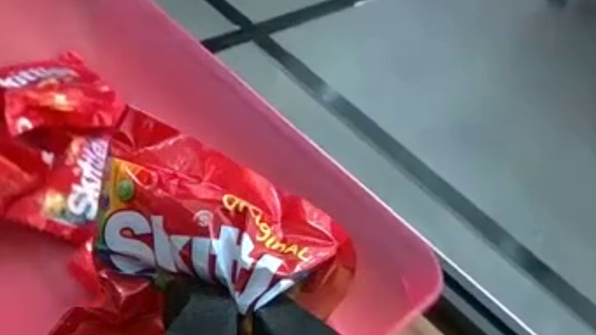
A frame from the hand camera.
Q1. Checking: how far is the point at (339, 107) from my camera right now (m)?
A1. approximately 1.809 m

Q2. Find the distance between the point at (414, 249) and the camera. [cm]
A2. approximately 22.8 cm

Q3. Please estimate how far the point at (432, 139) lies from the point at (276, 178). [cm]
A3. approximately 158.8 cm

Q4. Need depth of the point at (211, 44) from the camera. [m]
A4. approximately 1.828 m

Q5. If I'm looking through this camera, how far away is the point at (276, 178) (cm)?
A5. approximately 27.0 cm

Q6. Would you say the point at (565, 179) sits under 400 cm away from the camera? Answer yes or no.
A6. yes

